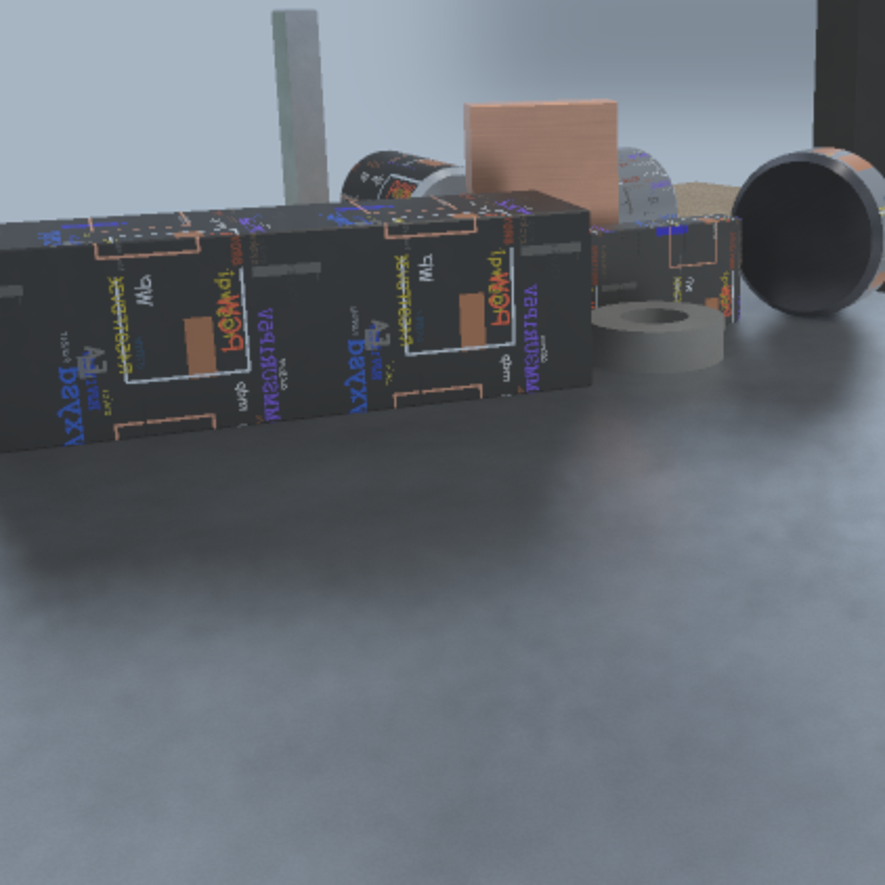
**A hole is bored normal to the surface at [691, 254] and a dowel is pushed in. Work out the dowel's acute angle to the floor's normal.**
About 90 deg.

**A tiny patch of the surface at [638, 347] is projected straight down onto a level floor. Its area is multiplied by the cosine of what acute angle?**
About 90 deg.

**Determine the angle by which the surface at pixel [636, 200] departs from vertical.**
About 19 deg.

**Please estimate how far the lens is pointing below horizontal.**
About 18 deg.

